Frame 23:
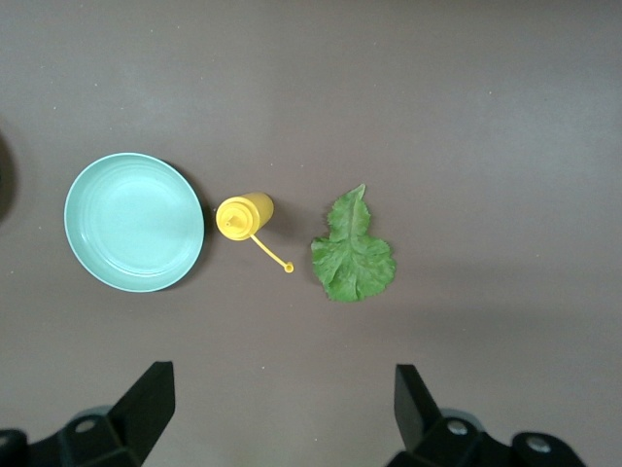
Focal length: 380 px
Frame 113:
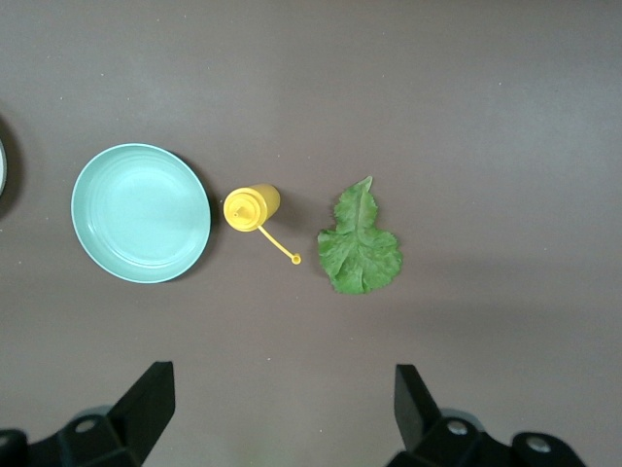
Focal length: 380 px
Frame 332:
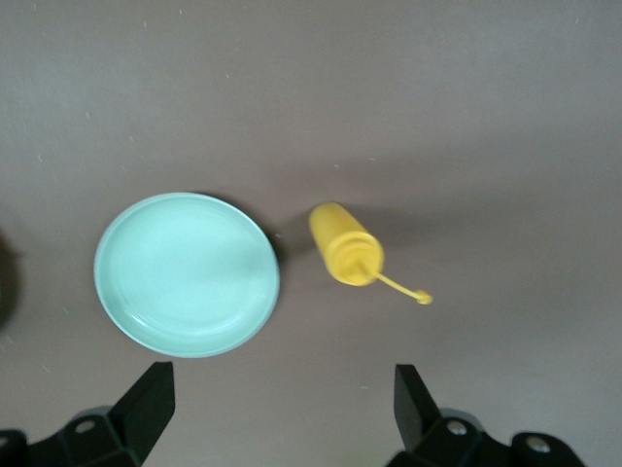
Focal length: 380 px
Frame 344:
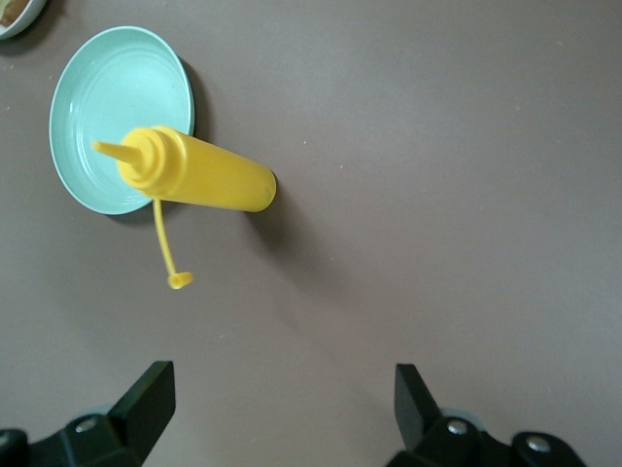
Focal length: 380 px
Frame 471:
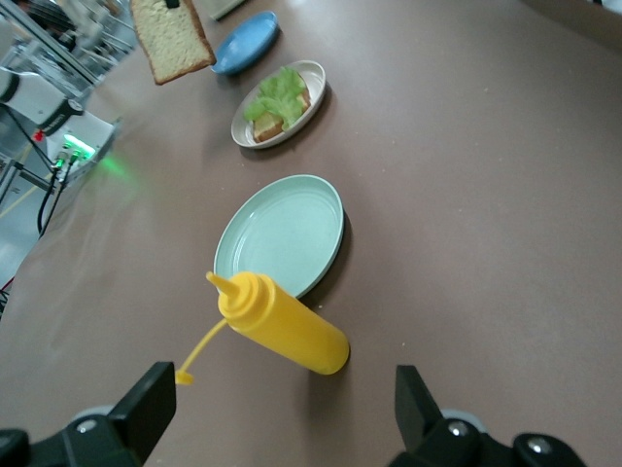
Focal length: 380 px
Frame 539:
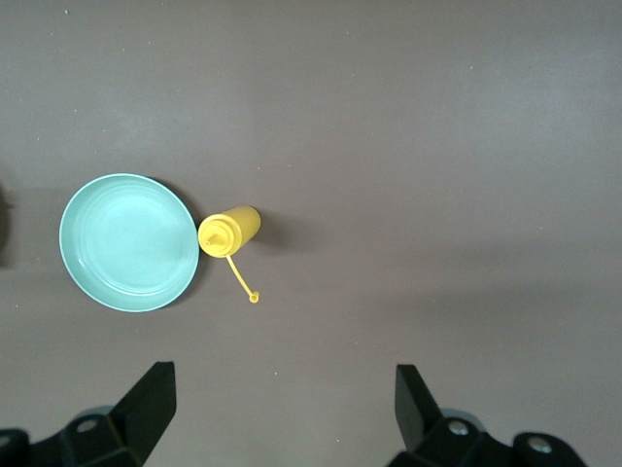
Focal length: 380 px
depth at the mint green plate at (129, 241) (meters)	0.544
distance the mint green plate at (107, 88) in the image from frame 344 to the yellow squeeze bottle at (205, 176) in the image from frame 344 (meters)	0.265
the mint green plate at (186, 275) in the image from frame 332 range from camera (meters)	0.441
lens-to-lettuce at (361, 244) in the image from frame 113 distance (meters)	0.541
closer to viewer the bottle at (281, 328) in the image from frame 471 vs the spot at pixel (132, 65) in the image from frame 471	bottle at (281, 328) in the image from frame 471
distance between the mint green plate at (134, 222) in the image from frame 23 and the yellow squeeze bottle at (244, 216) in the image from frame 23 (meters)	0.240
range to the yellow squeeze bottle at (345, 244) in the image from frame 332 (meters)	0.312
